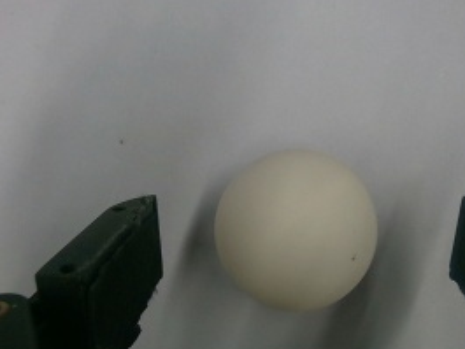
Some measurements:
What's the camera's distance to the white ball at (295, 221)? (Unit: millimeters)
Somewhere near 76 mm.

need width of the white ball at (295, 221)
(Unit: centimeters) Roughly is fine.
4 cm wide.

